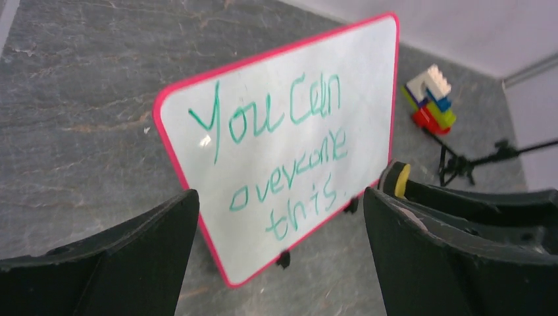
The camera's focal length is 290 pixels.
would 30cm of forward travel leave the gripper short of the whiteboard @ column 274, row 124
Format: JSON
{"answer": false}

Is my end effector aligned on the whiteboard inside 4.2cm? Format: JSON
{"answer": false}

